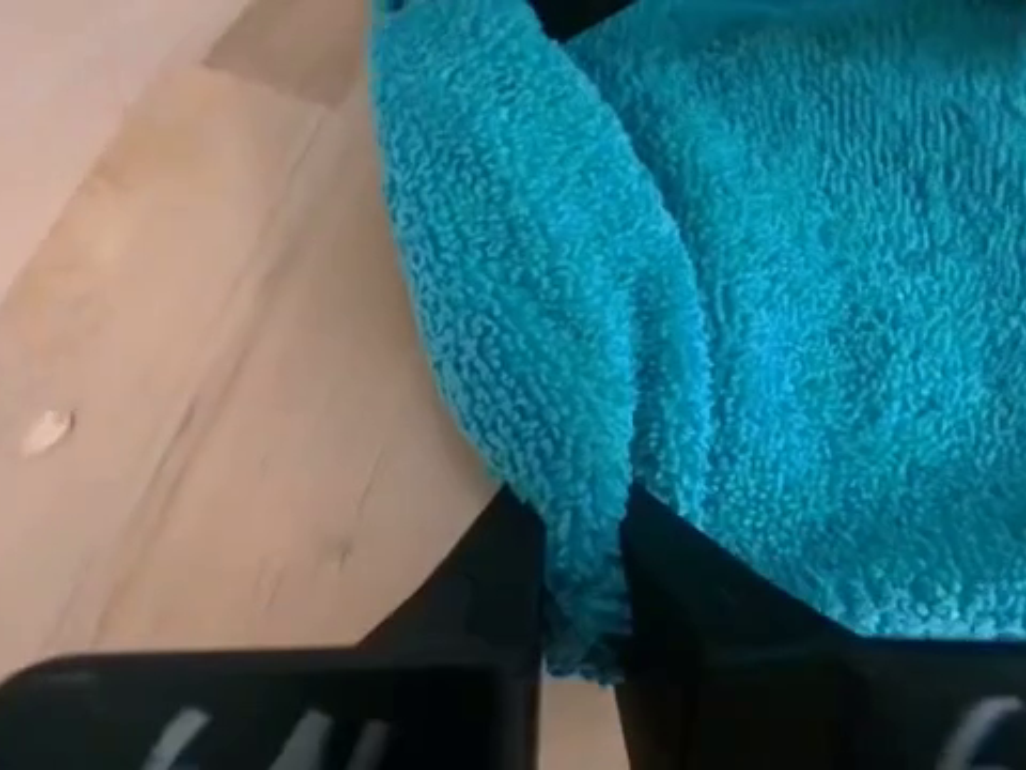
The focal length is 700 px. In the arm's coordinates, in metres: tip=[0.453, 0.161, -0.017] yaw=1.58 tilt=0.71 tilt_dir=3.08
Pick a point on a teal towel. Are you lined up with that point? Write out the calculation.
Teal towel: at (779, 298)
Going straight down, the gripper lands at: (569, 505)
Gap right in the image ≈ 0.036 m
Gap up in the image ≈ 0.036 m
Image right, in the arm's axes = (cos(yaw), sin(yaw)) = (cos(1.58), sin(1.58)) = (-0.009, 1.000)
Image up, in the arm's axes = (-sin(yaw), cos(yaw)) = (-1.000, -0.009)
Move = gap right × image right + gap up × image up = 0.036 × (-0.009, 1.000) + 0.036 × (-1.000, -0.009) = (-0.036, 0.036) m
Target = tip + move = (0.453, 0.161) + (-0.036, 0.036) = (0.417, 0.197) m
Distance to move = √((-0.036)² + 0.036²) = 0.051 m
Lined up (within 0.02 m)? 0.051 ≥ 0.02, so no
